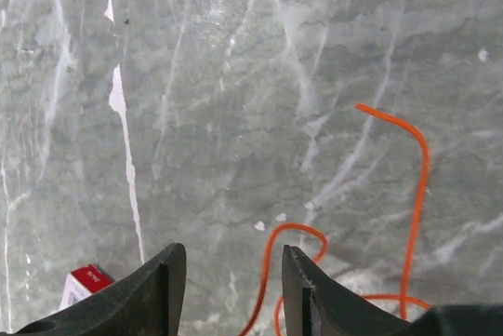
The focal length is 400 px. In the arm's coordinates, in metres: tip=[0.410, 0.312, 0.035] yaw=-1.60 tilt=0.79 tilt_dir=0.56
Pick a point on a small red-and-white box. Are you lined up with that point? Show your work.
Small red-and-white box: at (89, 279)
Going straight down, the gripper lands at: (264, 238)
Offset right in the picture ≈ -0.099 m
Offset up in the picture ≈ -0.037 m
Picture right, in the arm's axes = (cos(yaw), sin(yaw)) = (cos(-1.60), sin(-1.60)) = (-0.029, -1.000)
Picture up, in the arm's axes = (-sin(yaw), cos(yaw)) = (1.000, -0.029)
Move = offset right × picture right + offset up × picture up = -0.099 × (-0.029, -1.000) + (-0.037) × (1.000, -0.029) = (-0.034, 0.100) m
Goal = tip + move = (0.410, 0.312) + (-0.034, 0.100) = (0.376, 0.412) m
Length of the move = √((-0.034)² + 0.100²) = 0.106 m
Lined up (within 0.02 m)? 0.106 ≥ 0.02, so no
